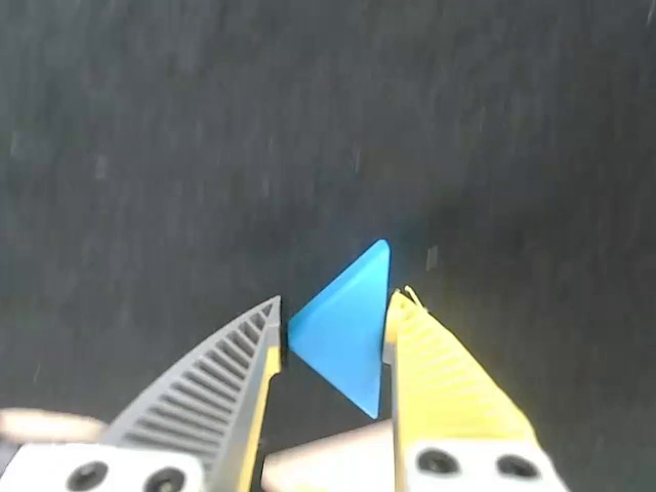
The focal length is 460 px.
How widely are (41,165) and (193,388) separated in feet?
0.338

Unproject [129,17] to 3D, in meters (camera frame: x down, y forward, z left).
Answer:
(-0.059, 0.125, 0.050)

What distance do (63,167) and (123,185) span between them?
20mm

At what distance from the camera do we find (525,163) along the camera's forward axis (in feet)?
0.451

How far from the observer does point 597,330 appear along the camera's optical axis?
17.0 cm

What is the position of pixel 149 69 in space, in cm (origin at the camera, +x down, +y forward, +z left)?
(-4.8, 13.2, 4.7)

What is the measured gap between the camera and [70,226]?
163 millimetres

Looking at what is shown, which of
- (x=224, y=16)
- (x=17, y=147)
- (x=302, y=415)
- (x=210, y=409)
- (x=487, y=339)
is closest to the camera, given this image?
(x=210, y=409)

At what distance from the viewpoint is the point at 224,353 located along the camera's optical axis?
0.338 feet

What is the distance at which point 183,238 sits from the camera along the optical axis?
0.161 m

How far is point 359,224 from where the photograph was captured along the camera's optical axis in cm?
15.2

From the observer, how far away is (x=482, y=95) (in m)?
0.129

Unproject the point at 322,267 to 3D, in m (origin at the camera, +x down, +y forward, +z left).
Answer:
(0.009, 0.163, -0.002)

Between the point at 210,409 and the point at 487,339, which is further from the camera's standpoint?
the point at 487,339

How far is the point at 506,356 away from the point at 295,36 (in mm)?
137

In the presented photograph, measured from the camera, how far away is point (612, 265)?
15.5cm

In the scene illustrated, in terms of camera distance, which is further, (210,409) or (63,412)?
(63,412)

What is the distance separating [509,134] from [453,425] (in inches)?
3.42

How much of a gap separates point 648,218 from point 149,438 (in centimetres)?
15.2

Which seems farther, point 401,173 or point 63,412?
point 63,412

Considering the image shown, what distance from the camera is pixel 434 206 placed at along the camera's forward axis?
14.7 centimetres

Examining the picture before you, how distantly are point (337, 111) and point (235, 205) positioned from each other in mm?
46

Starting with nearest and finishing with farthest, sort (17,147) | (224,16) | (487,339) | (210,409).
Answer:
(210,409) → (224,16) → (17,147) → (487,339)
